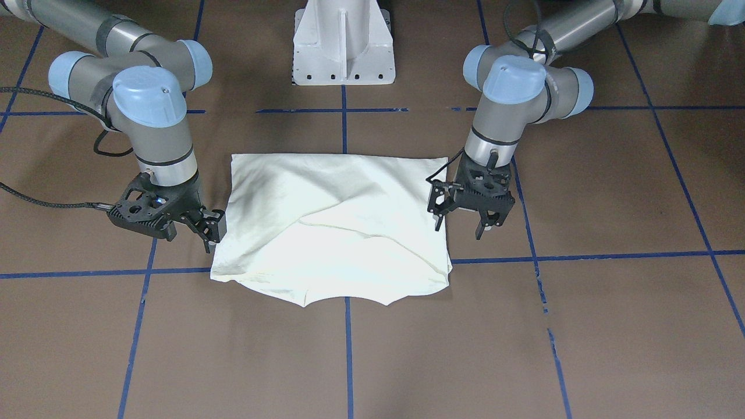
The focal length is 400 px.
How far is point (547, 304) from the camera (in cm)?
81.5
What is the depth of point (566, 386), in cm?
75.2
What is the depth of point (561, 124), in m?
1.012
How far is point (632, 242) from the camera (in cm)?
88.4
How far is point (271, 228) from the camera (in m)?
0.847
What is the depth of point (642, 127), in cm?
101.9
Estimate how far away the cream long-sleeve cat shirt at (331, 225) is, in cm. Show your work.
Edges: (331, 153), (331, 297)
True size: about 32.3 cm
Apparent size = 297 - 153 = 144 px
Distance from the camera = focal length * true size / apparent size = 400 * 32.3 / 144 = 89.7 cm
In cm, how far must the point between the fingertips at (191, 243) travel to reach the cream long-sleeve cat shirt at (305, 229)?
21.6
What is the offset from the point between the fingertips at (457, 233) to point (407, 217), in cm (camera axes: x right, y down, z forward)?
-8.7, -2.9, 9.6
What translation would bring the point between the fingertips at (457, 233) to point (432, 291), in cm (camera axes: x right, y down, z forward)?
-4.0, 12.1, 4.8
